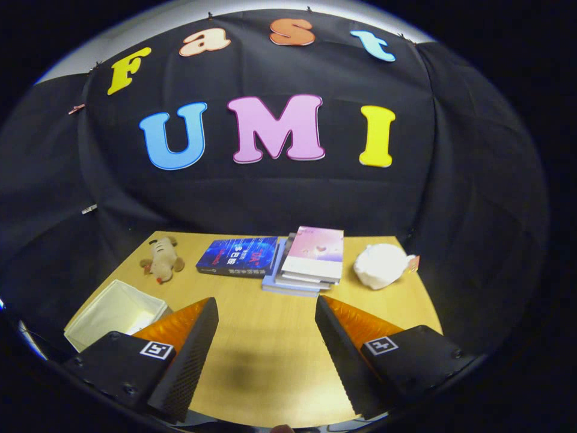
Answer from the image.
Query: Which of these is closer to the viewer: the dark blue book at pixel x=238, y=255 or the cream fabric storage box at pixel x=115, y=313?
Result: The cream fabric storage box.
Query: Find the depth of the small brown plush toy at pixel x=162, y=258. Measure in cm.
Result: Approx. 59.4 centimeters.
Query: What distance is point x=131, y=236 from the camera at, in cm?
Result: Approx. 91.4 centimeters.
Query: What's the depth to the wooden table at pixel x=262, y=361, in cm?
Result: Approx. 32.2 centimeters.
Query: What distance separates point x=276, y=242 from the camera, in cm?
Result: Approx. 67.5 centimeters.
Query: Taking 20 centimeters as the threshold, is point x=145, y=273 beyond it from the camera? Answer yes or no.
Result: Yes.
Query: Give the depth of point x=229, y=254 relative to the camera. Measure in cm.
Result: Approx. 64.3 centimeters.
